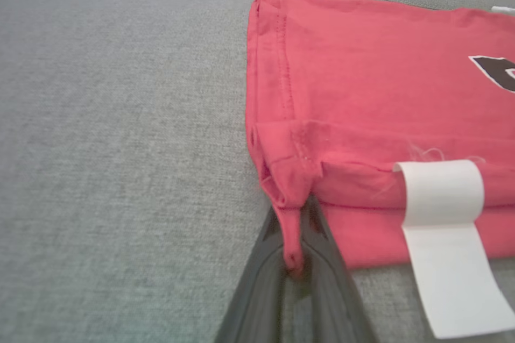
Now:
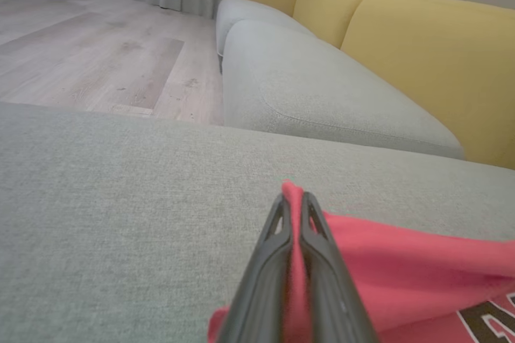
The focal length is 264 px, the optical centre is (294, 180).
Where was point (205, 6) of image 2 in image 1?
out of view
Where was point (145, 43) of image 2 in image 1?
out of view
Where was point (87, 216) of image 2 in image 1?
[150, 61]
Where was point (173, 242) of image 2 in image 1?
[236, 87]
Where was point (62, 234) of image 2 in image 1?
[125, 74]
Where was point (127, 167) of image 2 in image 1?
[191, 22]
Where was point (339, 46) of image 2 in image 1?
out of view
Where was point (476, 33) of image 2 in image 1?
out of view
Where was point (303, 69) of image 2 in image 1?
out of view
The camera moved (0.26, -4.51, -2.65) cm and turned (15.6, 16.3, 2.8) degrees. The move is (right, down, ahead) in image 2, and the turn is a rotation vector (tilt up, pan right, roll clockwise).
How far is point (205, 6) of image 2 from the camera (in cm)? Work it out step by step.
Match in image 1: out of view, so can't triangulate
Depth: about 294.0 cm
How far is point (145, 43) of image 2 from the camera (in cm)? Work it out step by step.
Match in image 1: out of view, so can't triangulate
Depth: about 165.2 cm
